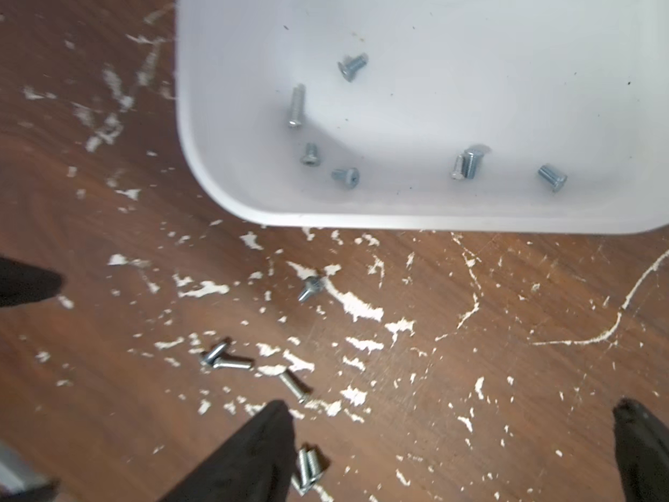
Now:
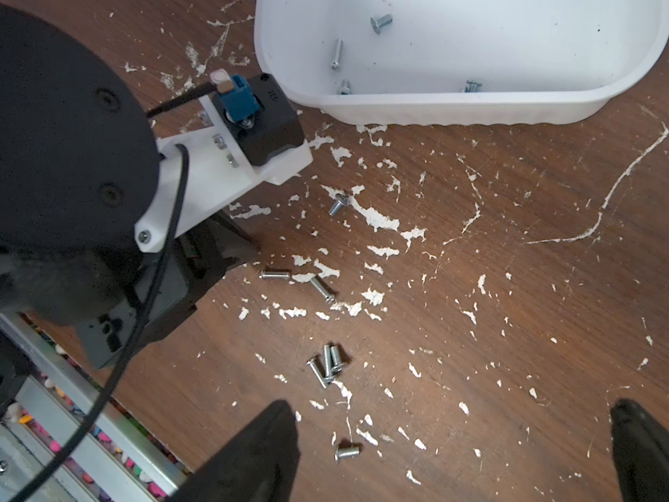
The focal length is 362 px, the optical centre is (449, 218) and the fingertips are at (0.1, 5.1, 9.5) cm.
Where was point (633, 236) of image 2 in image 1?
[655, 343]
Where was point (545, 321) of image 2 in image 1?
[550, 432]
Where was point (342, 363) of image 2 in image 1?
[320, 467]
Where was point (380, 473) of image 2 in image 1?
out of view
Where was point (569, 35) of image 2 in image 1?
[594, 94]
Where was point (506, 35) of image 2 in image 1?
[514, 89]
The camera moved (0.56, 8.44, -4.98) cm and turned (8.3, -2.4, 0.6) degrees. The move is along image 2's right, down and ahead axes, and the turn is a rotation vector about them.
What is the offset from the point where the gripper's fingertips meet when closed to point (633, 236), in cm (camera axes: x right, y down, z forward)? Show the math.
Same point in image 1: (655, 343)
Lens distortion: small
With the camera's turn undone = (655, 343) rotated by (-8.3, 2.4, -0.6) degrees = (692, 407)
Shift in y = 407 - 236 = 171 px
Pixels from centre = 407 - 218 = 189 px
Depth = (focal length × move down - pixels from centre × move ahead) / shift = (362 × 8.44 - 189 × (-4.98)) / 171 = (3055.28 - (-941.22)) / 171 = 3996.5 / 171 = 23.4 cm
Right of the camera = (x - centre x) × depth / focal length = (633 - 449) × 23.4 / 362 = 11.9 cm
Down from the camera = (y - centre y) × depth / focal length = (236 - 218) × 23.4 / 362 = 1.2 cm
Offset = (right, down, depth) - fingertips = (11.9, 1.2, 23.4) - (0.1, 5.1, 9.5) = (11.8, -3.9, 13.9) cm
Would the fingertips close on that exact spot? no
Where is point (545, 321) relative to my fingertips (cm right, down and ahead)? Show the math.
Same point in image 1: (550, 432)
Lens distortion: small
With the camera's turn undone = (550, 432) rotated by (-8.3, 2.4, -0.6) degrees = (581, 512)
Shift in y = 512 - 321 = 191 px
Pixels from centre = 512 - 218 = 294 px
Depth = (focal length × move down - pixels from centre × move ahead) / shift = (362 × 8.44 - 294 × (-4.98)) / 191 = (3055.28 - (-1464.12)) / 191 = 4519.4 / 191 = 23.7 cm
Right of the camera ≈ 6.3 cm
Down from the camera ≈ 6.3 cm
Offset = (right, down, depth) - fingertips = (6.3, 6.3, 23.7) - (0.1, 5.1, 9.5) = (6.2, 1.2, 14.2) cm
Would the fingertips close on that exact spot? no
